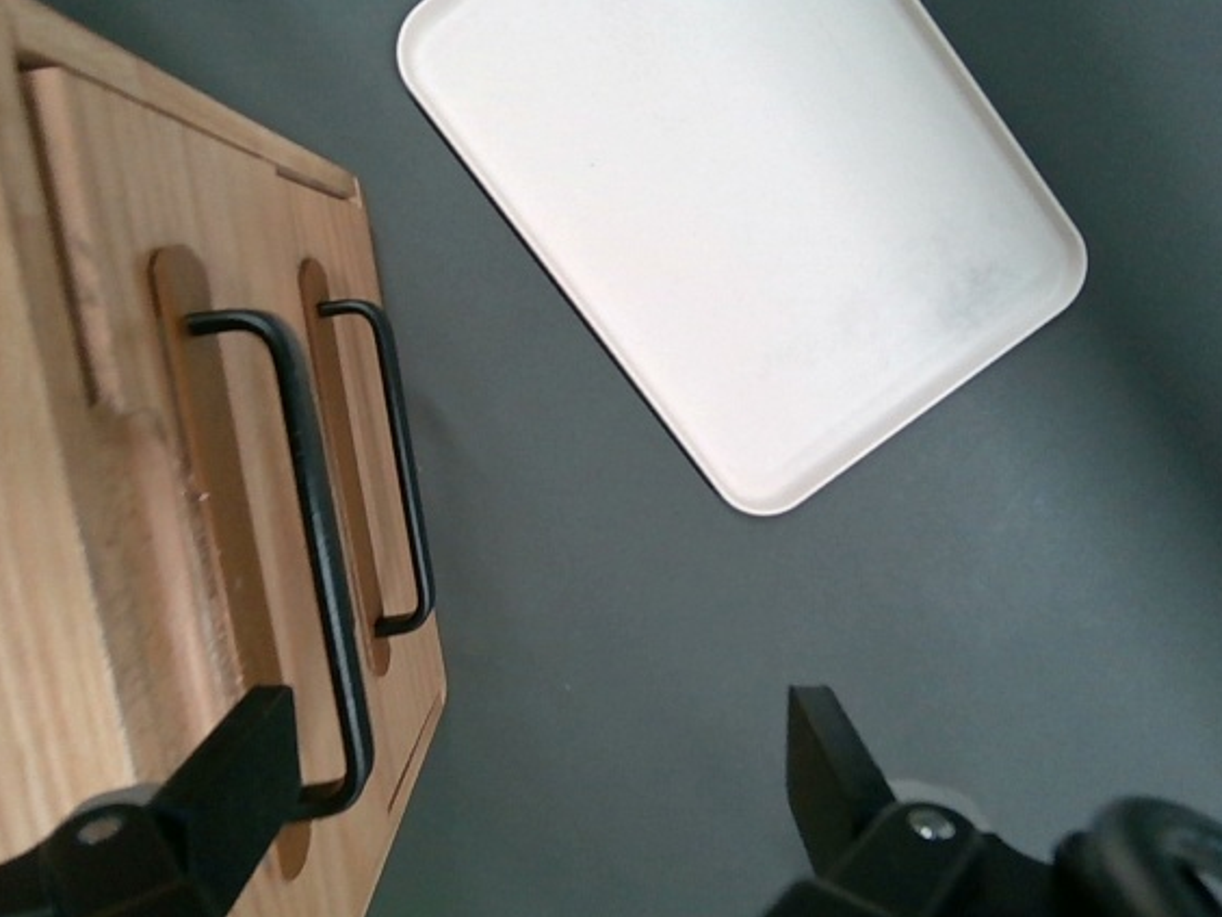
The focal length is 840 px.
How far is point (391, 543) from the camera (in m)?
0.458
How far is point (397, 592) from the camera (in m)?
0.458
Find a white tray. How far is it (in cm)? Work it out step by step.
Pixel: (716, 111)
Endpoints: (560, 283), (926, 13)
Apparent size = √((926 - 560)² + (283 - 13)²) = 455 px
True size ≈ 27.0 cm
Depth = focal length × true size / apparent size = 840 × 27.0 / 455 = 49.8 cm
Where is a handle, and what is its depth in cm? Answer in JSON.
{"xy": [345, 306], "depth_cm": 39.9}
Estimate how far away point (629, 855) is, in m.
0.578
